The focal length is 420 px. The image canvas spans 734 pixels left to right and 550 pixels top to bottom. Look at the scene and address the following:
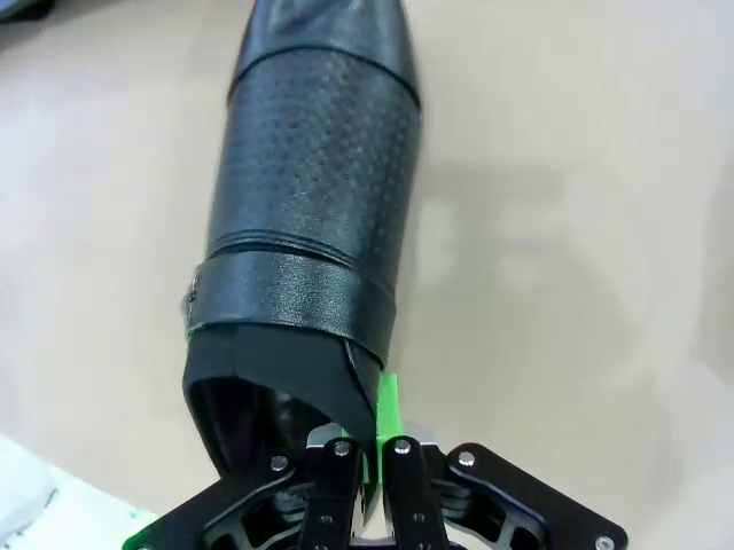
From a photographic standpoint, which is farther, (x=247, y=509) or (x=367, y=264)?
(x=367, y=264)

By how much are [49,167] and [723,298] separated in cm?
46.4

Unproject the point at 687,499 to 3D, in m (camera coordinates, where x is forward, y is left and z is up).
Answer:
(0.210, -0.236, -0.159)

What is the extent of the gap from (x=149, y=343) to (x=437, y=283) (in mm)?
185

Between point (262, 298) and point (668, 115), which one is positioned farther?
point (668, 115)

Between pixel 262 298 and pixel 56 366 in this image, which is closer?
pixel 262 298

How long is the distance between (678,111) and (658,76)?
23 mm

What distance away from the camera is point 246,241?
0.379 ft

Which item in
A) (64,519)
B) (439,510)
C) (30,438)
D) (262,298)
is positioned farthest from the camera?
(64,519)

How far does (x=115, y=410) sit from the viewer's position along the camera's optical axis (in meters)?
0.261

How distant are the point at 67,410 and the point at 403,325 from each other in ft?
0.945

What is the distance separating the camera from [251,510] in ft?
0.277

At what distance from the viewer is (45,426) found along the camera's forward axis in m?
0.283

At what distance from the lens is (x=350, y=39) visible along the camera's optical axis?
12.2 cm

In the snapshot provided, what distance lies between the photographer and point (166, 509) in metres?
0.272

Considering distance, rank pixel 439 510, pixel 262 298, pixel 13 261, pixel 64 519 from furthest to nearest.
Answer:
pixel 64 519 > pixel 13 261 > pixel 262 298 > pixel 439 510

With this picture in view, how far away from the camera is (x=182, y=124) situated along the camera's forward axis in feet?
0.709

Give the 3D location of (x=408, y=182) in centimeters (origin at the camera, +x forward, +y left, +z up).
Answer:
(13.8, -1.4, 3.4)

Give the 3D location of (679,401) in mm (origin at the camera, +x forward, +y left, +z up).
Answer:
(200, -195, -74)

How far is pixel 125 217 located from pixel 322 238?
0.610ft

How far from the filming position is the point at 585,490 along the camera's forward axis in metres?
0.219

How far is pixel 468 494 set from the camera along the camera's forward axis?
91 mm

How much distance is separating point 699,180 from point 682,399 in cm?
13.3
